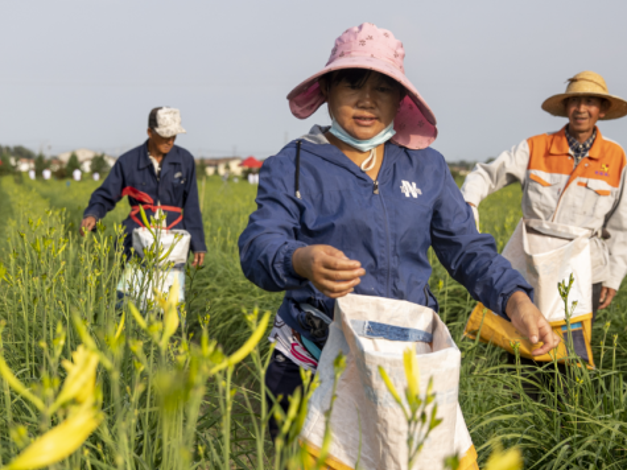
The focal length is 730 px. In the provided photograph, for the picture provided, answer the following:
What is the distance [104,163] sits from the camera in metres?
60.9

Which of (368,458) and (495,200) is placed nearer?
(368,458)

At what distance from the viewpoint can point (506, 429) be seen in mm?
2656

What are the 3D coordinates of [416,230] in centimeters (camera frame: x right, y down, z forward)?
(26, -1, 192)

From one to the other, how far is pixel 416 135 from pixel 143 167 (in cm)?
255

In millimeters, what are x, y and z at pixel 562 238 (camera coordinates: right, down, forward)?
(1113, 20, 3469)

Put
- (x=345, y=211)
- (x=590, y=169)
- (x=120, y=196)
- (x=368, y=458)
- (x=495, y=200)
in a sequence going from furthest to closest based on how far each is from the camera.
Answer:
(x=495, y=200), (x=120, y=196), (x=590, y=169), (x=345, y=211), (x=368, y=458)

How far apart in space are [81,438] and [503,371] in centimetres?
283

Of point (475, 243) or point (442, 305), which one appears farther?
point (442, 305)

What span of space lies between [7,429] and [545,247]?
8.10 feet

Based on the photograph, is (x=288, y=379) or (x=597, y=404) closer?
(x=288, y=379)

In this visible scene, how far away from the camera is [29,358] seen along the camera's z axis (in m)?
2.51

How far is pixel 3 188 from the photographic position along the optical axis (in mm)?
27862

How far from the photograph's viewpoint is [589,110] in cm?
359

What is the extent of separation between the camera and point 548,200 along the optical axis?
3.53 meters

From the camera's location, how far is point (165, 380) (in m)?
0.80

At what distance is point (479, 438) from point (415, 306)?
3.70ft

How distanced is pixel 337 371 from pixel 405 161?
1.03m

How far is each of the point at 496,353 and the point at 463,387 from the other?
54 cm

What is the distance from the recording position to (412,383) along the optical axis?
3.13 feet

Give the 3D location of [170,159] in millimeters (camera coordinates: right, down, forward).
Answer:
(-853, -455, 4305)

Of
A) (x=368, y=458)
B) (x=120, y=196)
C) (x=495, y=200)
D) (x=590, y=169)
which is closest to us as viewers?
(x=368, y=458)

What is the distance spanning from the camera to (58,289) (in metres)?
2.94
